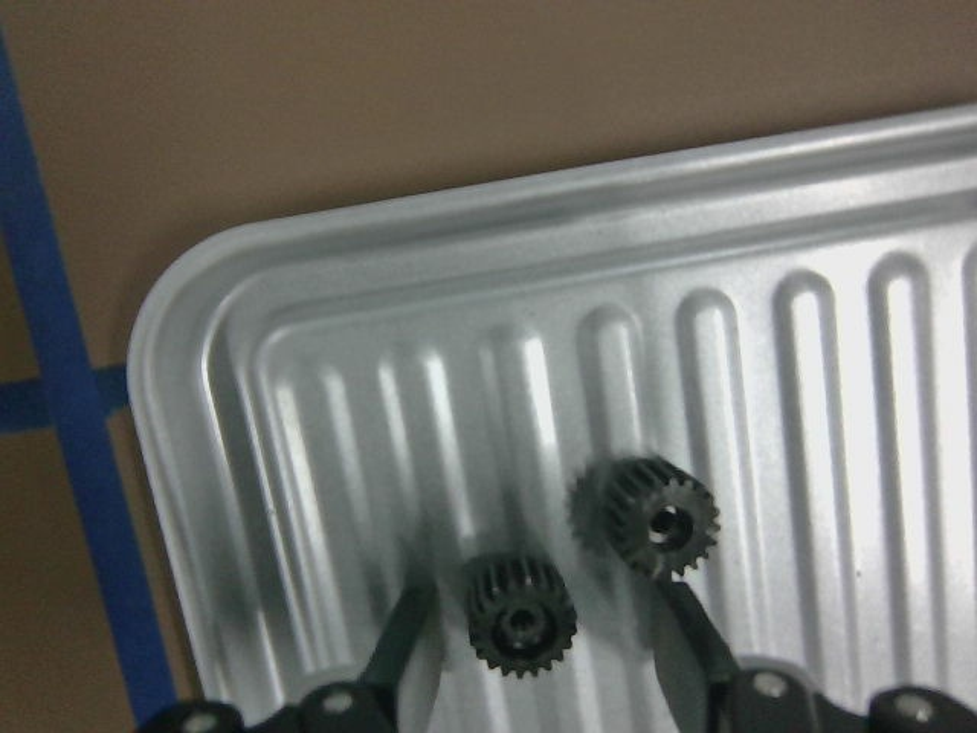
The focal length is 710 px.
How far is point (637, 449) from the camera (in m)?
0.15
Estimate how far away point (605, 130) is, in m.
0.14
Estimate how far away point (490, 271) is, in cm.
14.5
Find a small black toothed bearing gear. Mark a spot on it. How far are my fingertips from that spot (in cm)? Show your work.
Where the fingertips would meet: pixel (543, 622), depth ≈ 16.0 cm
Small black toothed bearing gear: pixel (521, 611), depth ≈ 15.0 cm
Forward = object depth - fingertip depth = 15.0 - 16.0 = -1.0 cm
Right of the fingertips ≈ -0.6 cm
Down from the fingertips ≈ -0.6 cm
Total distance = √(forward² + right² + down²) = √((-1.0)² + (-0.6)² + (-0.6)²) = 1.3 cm
